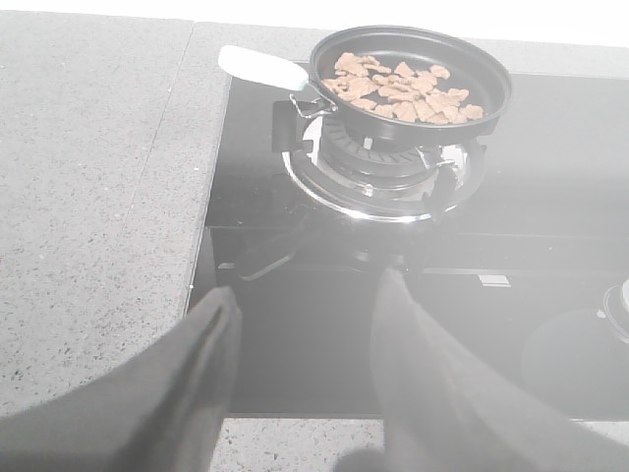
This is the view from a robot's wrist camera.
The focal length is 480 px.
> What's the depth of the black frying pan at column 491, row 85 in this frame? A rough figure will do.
41 centimetres
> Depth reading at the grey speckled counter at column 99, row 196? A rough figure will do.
39 centimetres
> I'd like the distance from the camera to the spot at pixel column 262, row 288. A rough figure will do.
34 centimetres
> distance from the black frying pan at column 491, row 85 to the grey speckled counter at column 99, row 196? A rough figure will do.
34 centimetres
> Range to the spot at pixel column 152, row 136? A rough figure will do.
46 centimetres
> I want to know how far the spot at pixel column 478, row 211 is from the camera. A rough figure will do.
41 centimetres
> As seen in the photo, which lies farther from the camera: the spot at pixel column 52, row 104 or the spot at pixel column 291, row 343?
The spot at pixel column 52, row 104
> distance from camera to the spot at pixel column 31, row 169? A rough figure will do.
41 centimetres
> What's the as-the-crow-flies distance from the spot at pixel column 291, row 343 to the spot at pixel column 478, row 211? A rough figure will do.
20 centimetres
